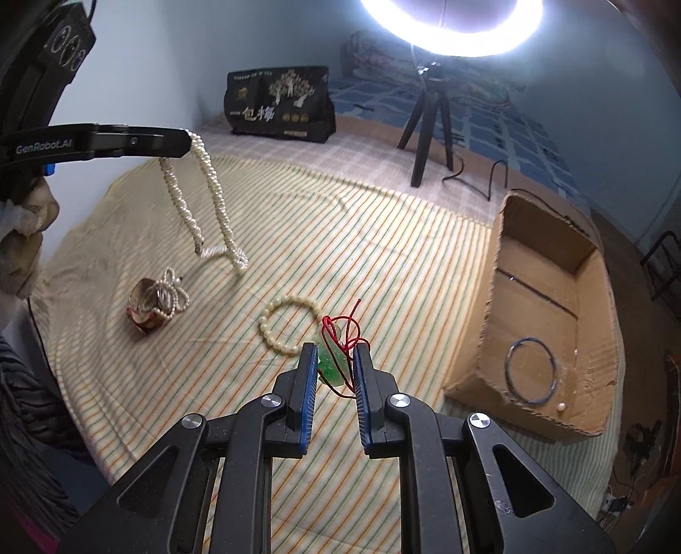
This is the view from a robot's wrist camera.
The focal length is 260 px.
Input: Quick one: depth of the surface at <502, 288>? In m, please. Use a full sentence.
Output: Judging by eye, the surface at <502, 288> is 0.25m from the camera.
Input: Quick one: depth of the surface at <473, 394>? In m, please. Use a full sentence.
Output: The surface at <473, 394> lies at roughly 0.16m from the camera.
Input: Estimate how far the surface at <381, 377> lies from the surface at <151, 347> in the physical scene. In m, please. Use a full sentence.
Output: The straight-line distance between the surface at <151, 347> and the surface at <381, 377> is 0.24m.
Input: Compute the depth of the surface at <349, 131> in camera coordinates. In m, please. Use a full sentence.
Output: From where the picture was taken, the surface at <349, 131> is about 0.48m away.
